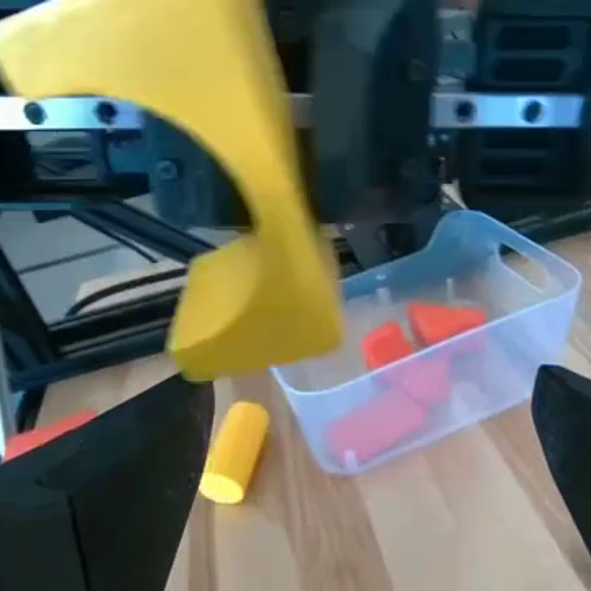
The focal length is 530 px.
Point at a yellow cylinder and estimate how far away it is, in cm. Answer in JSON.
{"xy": [233, 452], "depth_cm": 33.3}
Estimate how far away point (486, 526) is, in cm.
28.6
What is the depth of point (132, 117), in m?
0.151
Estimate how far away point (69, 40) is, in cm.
7.3
